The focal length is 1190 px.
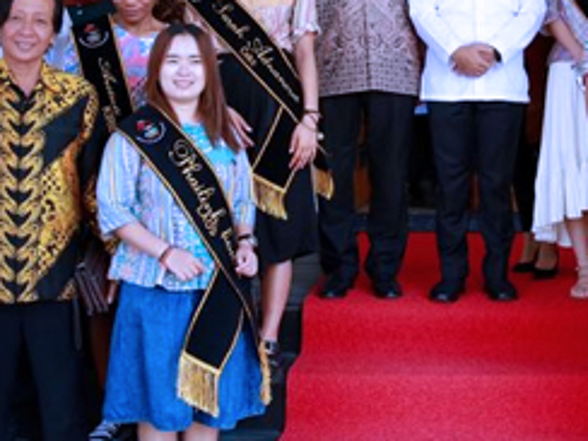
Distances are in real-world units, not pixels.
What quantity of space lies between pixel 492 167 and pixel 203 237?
1.21 meters

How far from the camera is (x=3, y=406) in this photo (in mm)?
3045

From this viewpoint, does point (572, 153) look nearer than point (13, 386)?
No

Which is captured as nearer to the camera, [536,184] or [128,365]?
[128,365]

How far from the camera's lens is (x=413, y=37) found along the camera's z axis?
383 cm

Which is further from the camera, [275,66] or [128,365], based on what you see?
[275,66]

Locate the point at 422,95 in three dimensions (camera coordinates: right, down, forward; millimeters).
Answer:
(414, -403, 3796)

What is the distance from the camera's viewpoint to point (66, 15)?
11.6 feet

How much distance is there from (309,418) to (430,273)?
0.97m

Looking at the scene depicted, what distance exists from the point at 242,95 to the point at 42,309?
0.81 meters

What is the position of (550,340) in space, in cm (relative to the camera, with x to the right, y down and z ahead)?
(80, 38, 365)

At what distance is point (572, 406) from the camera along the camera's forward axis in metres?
3.41

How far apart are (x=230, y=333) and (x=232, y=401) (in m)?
0.17

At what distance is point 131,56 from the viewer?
3.32m

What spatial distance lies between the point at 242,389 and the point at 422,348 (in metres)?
0.87

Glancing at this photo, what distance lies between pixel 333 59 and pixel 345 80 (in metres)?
0.09

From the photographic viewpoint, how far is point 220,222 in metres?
2.93

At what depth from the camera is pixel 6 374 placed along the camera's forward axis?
3042 mm

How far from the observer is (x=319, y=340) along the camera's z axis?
3770 millimetres

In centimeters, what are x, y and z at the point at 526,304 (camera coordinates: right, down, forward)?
(74, 27, 376)

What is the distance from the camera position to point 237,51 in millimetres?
3493
